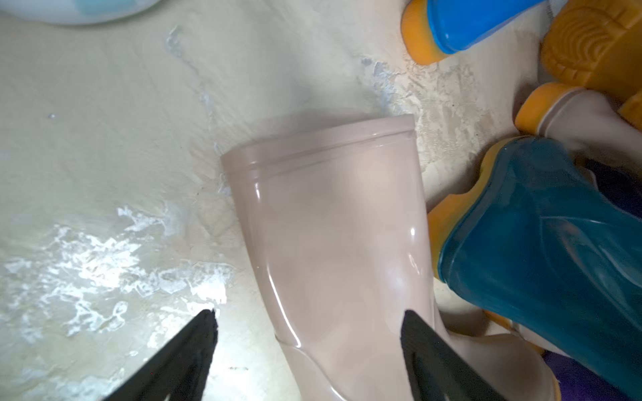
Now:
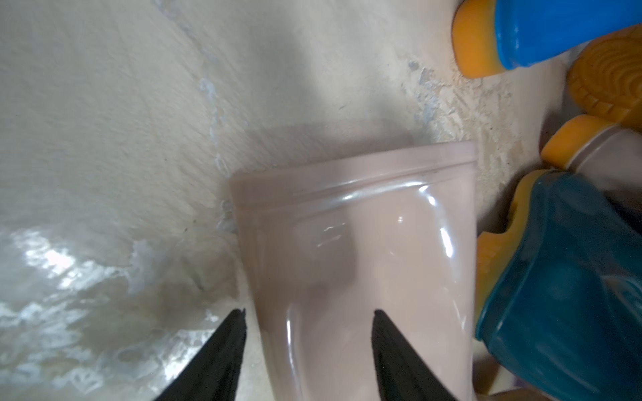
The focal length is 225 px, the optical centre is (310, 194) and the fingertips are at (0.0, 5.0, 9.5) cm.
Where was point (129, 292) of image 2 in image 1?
[165, 234]
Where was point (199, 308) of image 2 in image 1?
[210, 247]
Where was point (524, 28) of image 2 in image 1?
[449, 21]
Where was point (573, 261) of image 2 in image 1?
[521, 208]
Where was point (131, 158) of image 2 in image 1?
[160, 148]
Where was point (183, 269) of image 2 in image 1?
[198, 220]
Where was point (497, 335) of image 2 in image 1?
[452, 272]
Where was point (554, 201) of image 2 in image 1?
[515, 162]
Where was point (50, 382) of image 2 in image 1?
[123, 287]
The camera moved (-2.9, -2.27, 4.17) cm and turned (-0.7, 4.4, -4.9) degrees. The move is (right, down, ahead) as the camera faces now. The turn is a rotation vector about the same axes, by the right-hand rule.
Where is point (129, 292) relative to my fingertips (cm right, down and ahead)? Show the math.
Same point in image 1: (165, 234)
Lens distortion: small
Without the rotation = (165, 234) rotated by (0.7, -4.4, 4.9) degrees = (137, 219)
Disparity in y = 219 - 292 = -73 px
Pixels from centre = 219 - 194 = 25 px
Depth = (focal length × move down - pixels from centre × move ahead) / disparity = (225 × (-2.27) - 25 × 4.17) / (-73) = (-510.75 - 104.25) / (-73) = -615 / (-73) = 8.4 cm
Right of the camera ≈ -6.8 cm
Down from the camera ≈ 3.4 cm
From the fingertips = (right, down, depth) - fingertips = (-6.8, 3.4, 8.4) - (0.0, 5.0, 9.5) = (-6.8, -1.6, -1.1) cm
Would closing now pinch that exact spot? no
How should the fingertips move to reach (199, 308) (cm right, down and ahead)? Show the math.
Same point in image 1: (210, 247)
Lens distortion: small
Without the rotation = (210, 247) rotated by (0.7, -4.4, 4.9) degrees = (185, 236)
Disparity in y = 236 - 308 = -72 px
Pixels from centre = 236 - 194 = 42 px
Depth = (focal length × move down - pixels from centre × move ahead) / disparity = (225 × (-2.27) - 42 × 4.17) / (-72) = (-510.75 - 175.14) / (-72) = -685.89 / (-72) = 9.5 cm
Right of the camera ≈ -4.7 cm
Down from the camera ≈ 4.5 cm
From the fingertips = (right, down, depth) - fingertips = (-4.7, 4.5, 9.5) - (0.0, 5.0, 9.5) = (-4.7, -0.5, 0.0) cm
Would closing now pinch that exact spot? maybe
